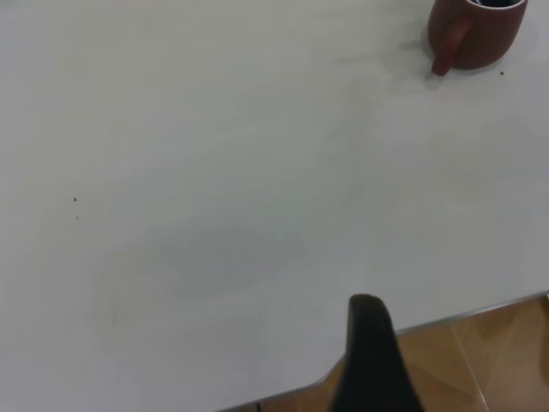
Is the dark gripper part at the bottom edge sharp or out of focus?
Out of focus
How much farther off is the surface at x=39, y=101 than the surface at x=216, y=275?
approximately 9.3 centimetres
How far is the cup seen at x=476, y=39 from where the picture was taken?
approximately 54.3 centimetres
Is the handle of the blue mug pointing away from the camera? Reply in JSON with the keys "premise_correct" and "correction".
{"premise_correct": false, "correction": "The mug is dark reddish-brown, not blue, and its handle points toward the camera."}
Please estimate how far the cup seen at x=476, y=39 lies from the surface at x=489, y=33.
approximately 1.3 centimetres
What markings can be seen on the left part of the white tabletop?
A few tiny dark specks
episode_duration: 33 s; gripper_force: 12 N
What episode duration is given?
33 s
